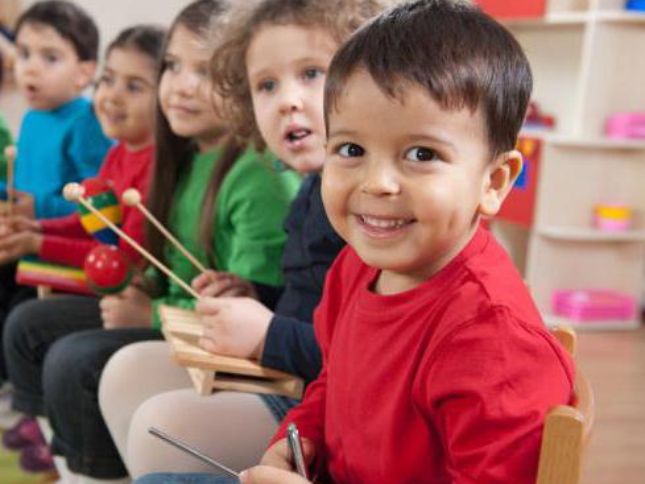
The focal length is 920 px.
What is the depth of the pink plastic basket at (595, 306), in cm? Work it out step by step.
Endpoints: (551, 306), (638, 306)
Actual span ≈ 31.0 cm
Apparent span = 638 - 551 = 87 px
Distance = focal length × actual span / apparent span = 920 × 31.0 / 87 = 327.8 cm
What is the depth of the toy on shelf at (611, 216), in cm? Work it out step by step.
Endpoints: (594, 218), (633, 218)
Actual span ≈ 13.9 cm
Apparent span = 633 - 594 = 39 px
Distance = focal length × actual span / apparent span = 920 × 13.9 / 39 = 327.9 cm
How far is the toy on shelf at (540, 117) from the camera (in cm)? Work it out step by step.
Endpoints: (525, 119), (555, 119)
Actual span ≈ 11.8 cm
Apparent span = 555 - 525 = 30 px
Distance = focal length × actual span / apparent span = 920 × 11.8 / 30 = 361.9 cm
